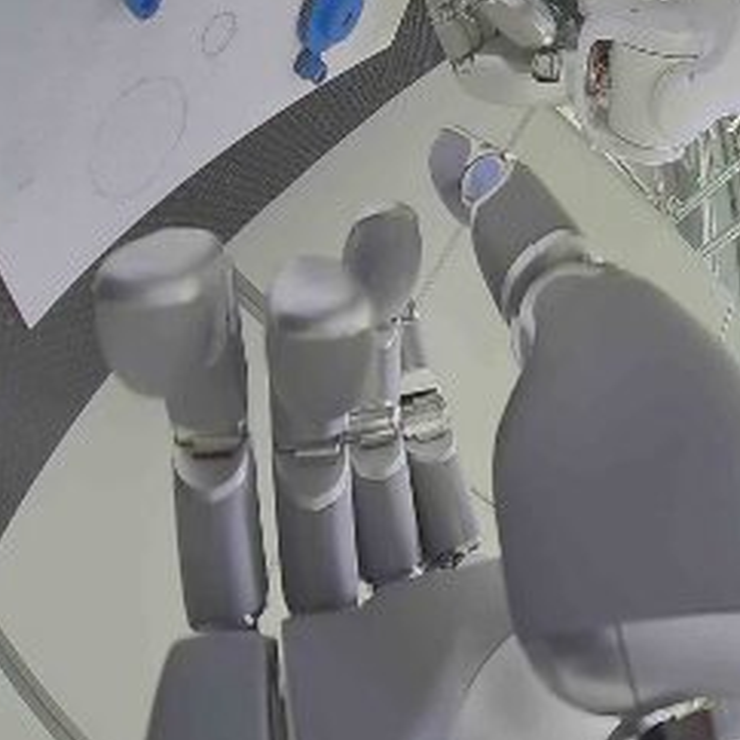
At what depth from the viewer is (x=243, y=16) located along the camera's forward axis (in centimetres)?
21.1

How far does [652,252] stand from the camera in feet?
3.38

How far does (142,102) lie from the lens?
7.58 inches

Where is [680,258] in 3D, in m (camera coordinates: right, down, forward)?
(0.958, -0.274, 1.018)

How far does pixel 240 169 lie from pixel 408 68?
320 millimetres

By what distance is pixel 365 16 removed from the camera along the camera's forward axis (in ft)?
1.07

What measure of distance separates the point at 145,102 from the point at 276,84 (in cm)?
12.7

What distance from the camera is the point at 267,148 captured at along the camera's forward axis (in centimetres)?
36.2

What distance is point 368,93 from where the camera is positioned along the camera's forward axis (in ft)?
1.57

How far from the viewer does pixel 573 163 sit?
1097 millimetres

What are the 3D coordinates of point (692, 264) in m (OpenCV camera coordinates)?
(1.002, -0.258, 1.007)

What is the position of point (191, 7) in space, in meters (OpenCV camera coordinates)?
(-0.102, -0.141, 0.175)

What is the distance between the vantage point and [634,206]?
3.425 feet

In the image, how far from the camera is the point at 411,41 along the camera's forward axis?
0.46 meters
